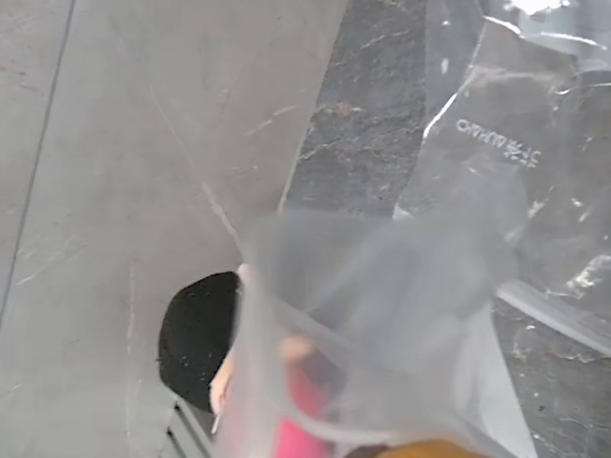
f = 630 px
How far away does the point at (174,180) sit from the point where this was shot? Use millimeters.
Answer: 636
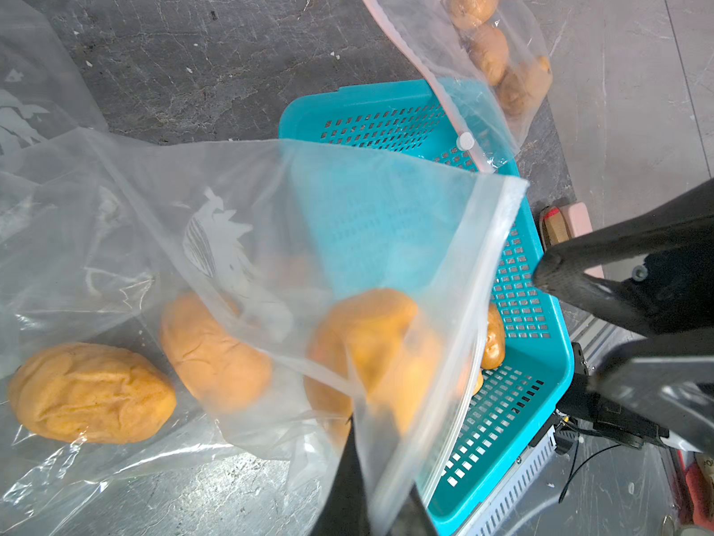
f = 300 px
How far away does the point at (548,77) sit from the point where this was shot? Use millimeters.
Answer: 420
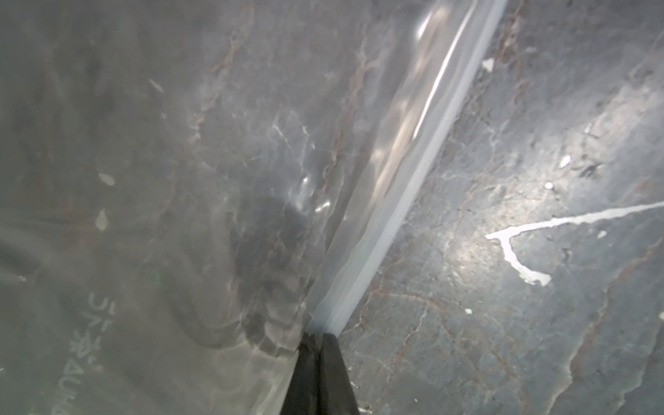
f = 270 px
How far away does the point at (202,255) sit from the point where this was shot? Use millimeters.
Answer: 91
